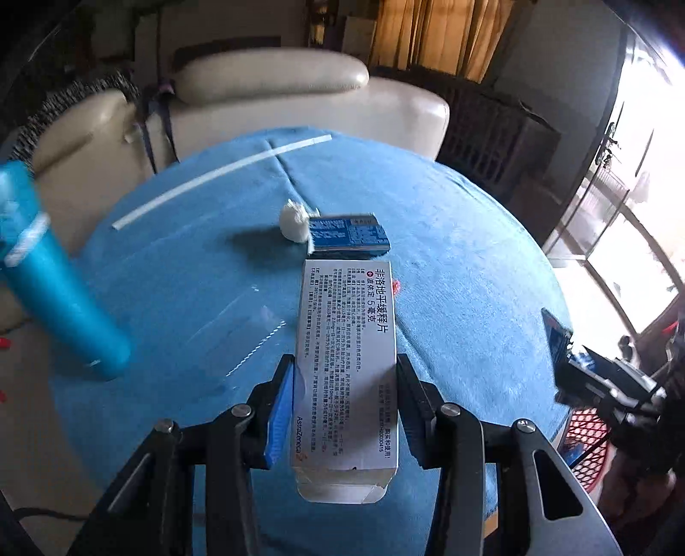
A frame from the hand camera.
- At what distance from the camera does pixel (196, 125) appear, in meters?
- about 0.484 meters
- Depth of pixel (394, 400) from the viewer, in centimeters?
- about 9.9 centimeters
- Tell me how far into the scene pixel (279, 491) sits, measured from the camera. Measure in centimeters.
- about 15.2 centimeters
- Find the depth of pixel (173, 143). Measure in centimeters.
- about 48.9 centimeters
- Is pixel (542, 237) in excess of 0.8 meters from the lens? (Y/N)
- Y
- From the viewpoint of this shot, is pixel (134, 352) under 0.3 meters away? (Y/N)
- Y
